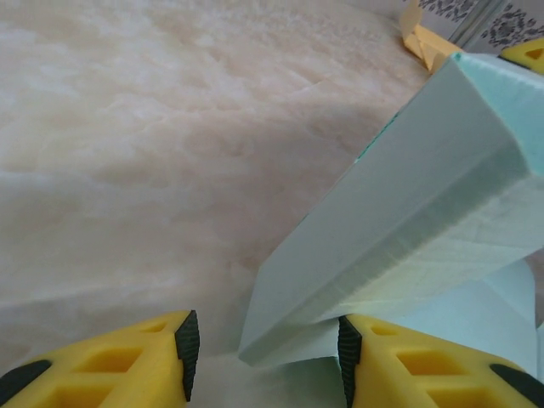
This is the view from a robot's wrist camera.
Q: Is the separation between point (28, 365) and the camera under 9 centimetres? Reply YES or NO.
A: YES.
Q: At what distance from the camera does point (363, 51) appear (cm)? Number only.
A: 43.7
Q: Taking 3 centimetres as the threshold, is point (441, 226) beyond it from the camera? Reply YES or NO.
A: YES.
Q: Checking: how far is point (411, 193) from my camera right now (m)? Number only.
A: 0.072
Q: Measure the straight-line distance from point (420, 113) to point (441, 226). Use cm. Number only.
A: 3.3
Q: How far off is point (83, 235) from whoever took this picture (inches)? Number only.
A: 5.4
